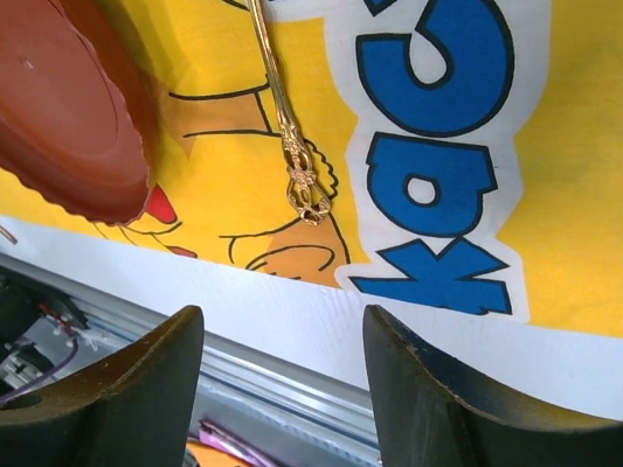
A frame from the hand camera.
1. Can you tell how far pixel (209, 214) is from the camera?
24.0 cm.
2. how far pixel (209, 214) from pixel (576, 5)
18.0 cm.
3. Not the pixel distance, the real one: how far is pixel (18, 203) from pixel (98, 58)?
27.5 cm.
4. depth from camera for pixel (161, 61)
17.7 cm.
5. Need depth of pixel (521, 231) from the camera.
15.7 cm.
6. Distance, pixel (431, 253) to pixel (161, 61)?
13.1 cm.
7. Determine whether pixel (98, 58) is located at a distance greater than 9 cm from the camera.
Yes.
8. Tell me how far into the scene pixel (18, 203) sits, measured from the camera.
37.0 cm.
